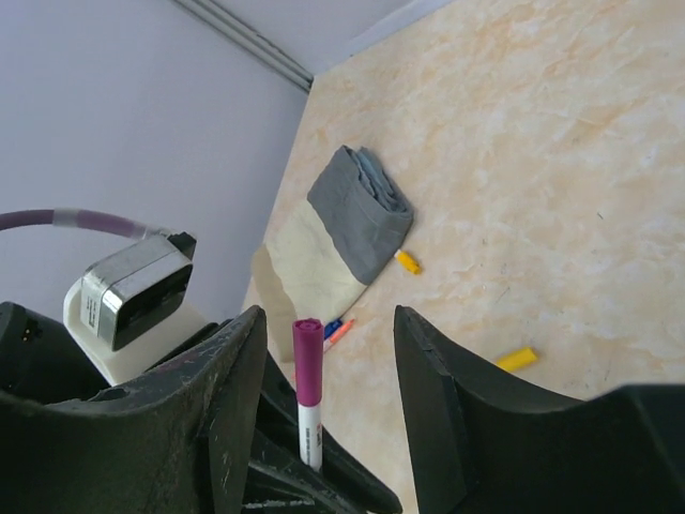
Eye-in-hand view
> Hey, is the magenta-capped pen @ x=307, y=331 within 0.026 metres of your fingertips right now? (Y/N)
Y
